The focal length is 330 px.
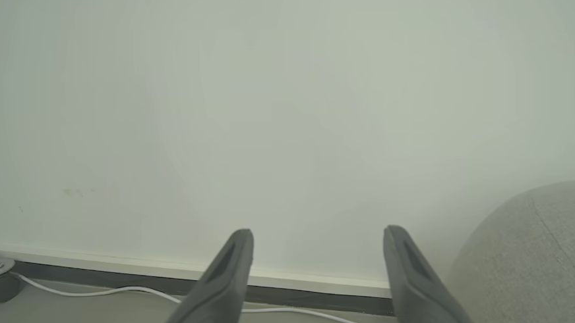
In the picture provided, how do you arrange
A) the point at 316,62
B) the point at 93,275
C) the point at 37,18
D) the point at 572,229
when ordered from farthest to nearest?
1. the point at 93,275
2. the point at 37,18
3. the point at 316,62
4. the point at 572,229

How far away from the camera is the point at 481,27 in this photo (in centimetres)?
33.5

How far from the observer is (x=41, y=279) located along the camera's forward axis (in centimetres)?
65.4

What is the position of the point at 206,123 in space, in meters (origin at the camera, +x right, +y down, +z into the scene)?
(-0.108, -0.049, 0.450)

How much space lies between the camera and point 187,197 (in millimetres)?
513

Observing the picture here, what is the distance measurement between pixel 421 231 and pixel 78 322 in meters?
0.603

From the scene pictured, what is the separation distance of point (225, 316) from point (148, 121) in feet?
1.423

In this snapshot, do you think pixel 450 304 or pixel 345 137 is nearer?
pixel 450 304

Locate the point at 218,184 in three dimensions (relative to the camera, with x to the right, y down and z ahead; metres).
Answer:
(-0.103, 0.034, 0.489)

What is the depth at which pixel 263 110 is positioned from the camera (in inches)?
16.69

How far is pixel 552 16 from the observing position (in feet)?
1.034

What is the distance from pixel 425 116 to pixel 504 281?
0.222 meters

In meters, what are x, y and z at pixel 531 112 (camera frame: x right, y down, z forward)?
(0.275, -0.057, 0.356)

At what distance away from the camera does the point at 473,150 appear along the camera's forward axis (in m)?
0.388

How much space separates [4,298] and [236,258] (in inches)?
31.02

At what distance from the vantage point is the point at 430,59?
0.358 meters

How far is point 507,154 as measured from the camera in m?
0.381

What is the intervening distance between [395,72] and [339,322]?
0.407 meters

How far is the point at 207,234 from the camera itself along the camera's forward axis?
53.9 centimetres

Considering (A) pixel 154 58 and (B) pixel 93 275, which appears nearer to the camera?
(A) pixel 154 58

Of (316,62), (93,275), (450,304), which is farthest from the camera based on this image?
(93,275)

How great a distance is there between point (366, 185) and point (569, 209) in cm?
24.6

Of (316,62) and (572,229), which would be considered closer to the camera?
(572,229)
